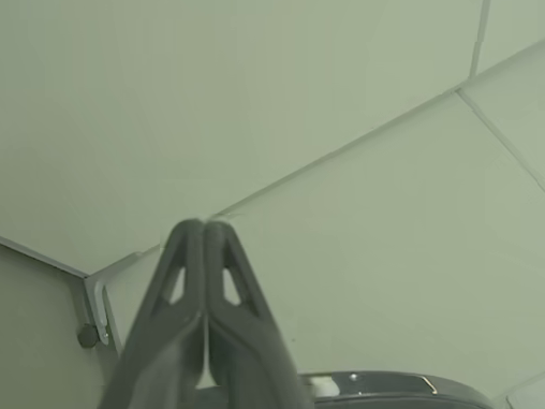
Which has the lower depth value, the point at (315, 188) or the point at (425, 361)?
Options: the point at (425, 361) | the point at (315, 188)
the point at (425, 361)

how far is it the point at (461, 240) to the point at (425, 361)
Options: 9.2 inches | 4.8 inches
9.2 inches

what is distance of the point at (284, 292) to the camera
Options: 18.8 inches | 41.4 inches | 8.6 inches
41.4 inches

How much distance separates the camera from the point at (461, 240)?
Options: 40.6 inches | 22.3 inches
40.6 inches

